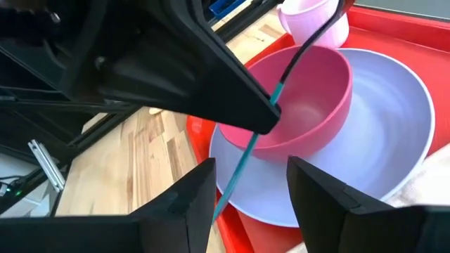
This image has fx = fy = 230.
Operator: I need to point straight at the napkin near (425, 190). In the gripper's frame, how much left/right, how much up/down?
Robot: 6.0 inches to the right, then 2.4 inches down.
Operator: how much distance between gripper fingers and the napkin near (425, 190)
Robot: 6.9 inches.
